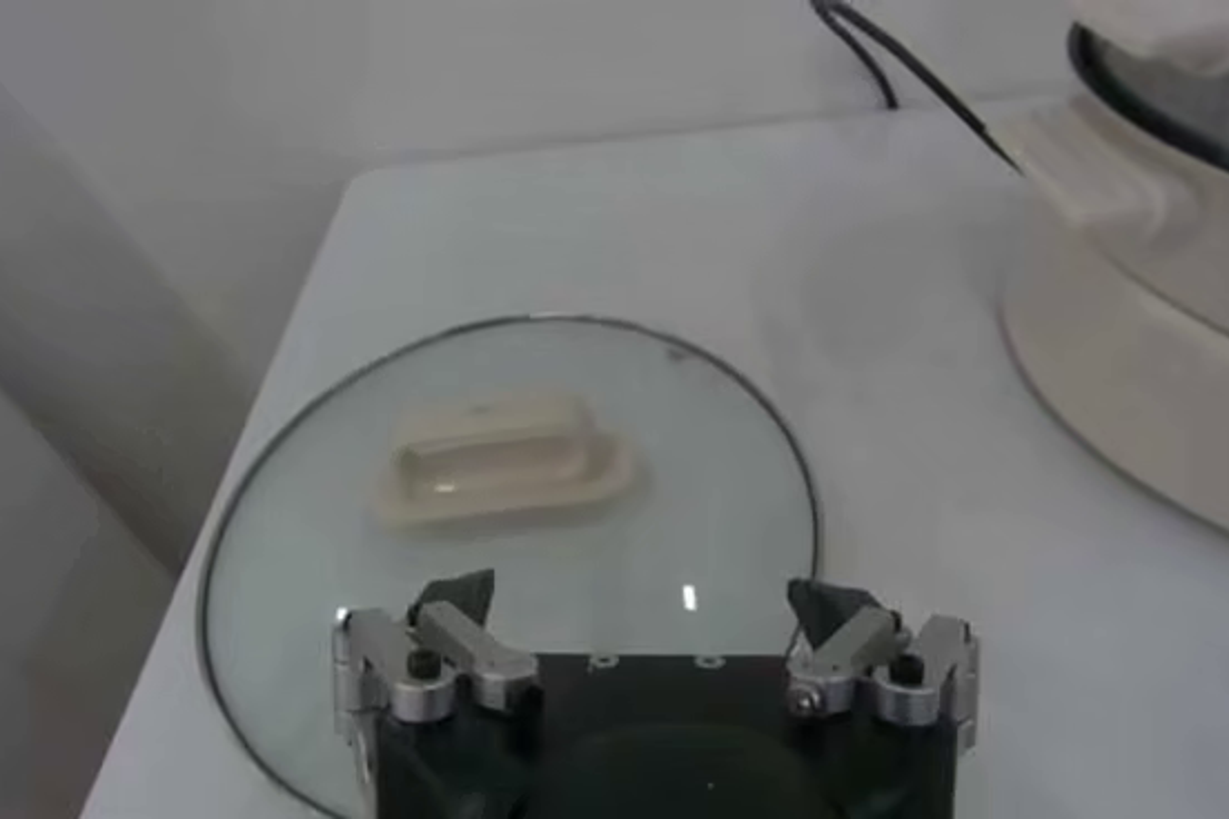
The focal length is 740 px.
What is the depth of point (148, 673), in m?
0.309
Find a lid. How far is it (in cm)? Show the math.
Location: (553, 450)
Endpoints: (200, 649), (785, 427)
Size in the image = √((785 - 200)² + (649 - 427)²) = 626 px
Actual size ≈ 28.4 cm
Distance from the camera = focal length · actual size / size in the image = 740 · 28.4 / 626 = 33.6 cm
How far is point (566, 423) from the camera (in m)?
0.298
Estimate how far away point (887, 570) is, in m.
0.313
